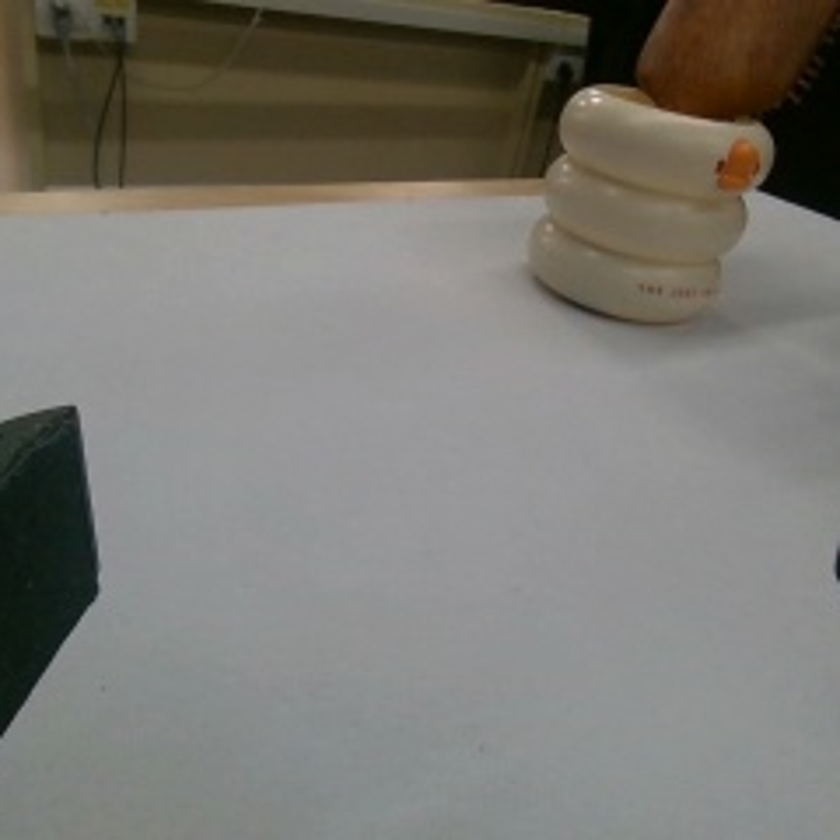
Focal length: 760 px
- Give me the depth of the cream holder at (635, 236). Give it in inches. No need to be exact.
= 14
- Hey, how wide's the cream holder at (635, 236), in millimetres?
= 96
